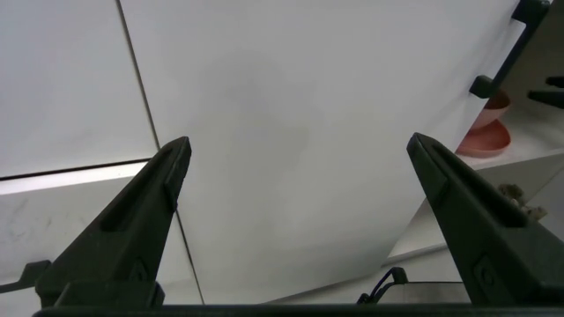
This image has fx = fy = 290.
In this photo, of the spot at (508, 142) and the spot at (295, 207), the one closer to the camera is the spot at (295, 207).
As the crow flies, the spot at (203, 279) to the spot at (85, 280) is 0.399 m.
In terms of distance to the camera, between the spot at (85, 280) and the spot at (446, 195) the larger belongs to the spot at (446, 195).
Seen from the camera, the spot at (426, 158) lies at a depth of 0.118 m.
